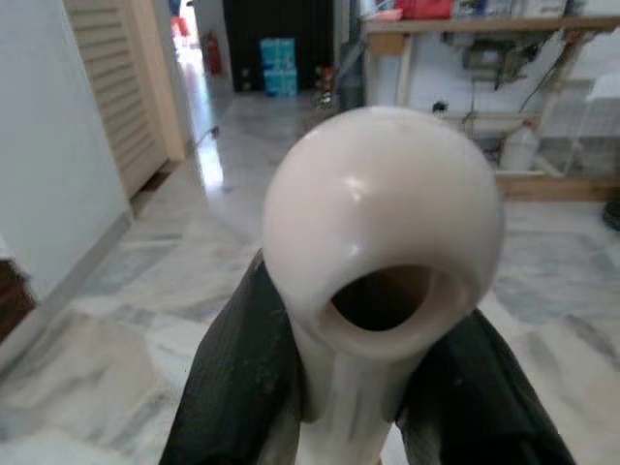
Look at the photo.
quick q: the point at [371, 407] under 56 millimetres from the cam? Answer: no
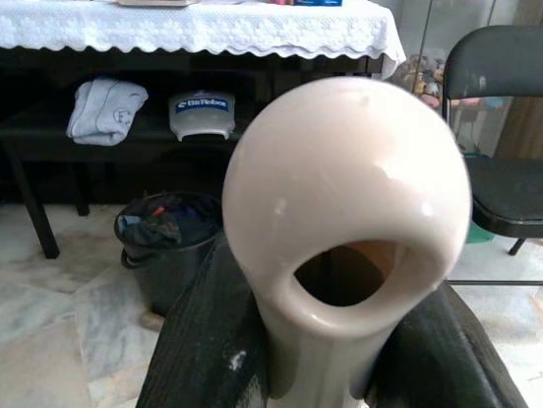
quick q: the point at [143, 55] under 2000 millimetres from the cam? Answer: yes
